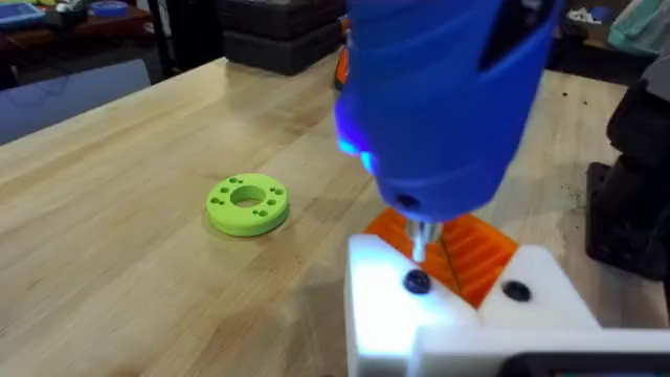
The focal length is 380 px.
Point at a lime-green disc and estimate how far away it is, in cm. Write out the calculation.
Location: (247, 199)
Opposite edges: (206, 205), (287, 205)
Span in pixels = 287 - 206 = 81 px
Actual span ≈ 8.5 cm
Distance from the camera = focal length * actual span / span in pixels = 380 * 8.5 / 81 = 39.9 cm
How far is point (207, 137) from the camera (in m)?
0.55
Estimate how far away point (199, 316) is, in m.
0.32
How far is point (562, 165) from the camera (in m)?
0.54
